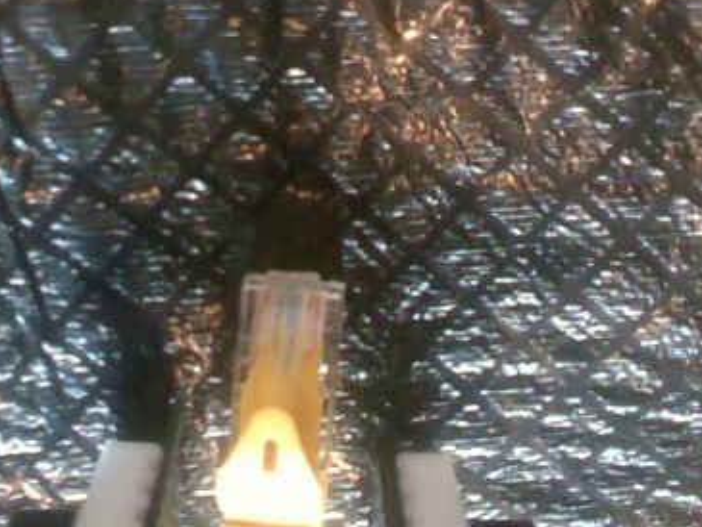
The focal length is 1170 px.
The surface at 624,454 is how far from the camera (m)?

About 0.152 m from the camera.

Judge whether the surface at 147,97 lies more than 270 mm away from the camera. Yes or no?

No

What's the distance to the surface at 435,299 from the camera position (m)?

That's 0.141 m.

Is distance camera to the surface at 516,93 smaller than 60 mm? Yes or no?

No

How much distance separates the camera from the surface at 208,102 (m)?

Roughly 0.129 m from the viewpoint.

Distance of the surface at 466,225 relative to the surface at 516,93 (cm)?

Roughly 1.7 cm in a straight line.

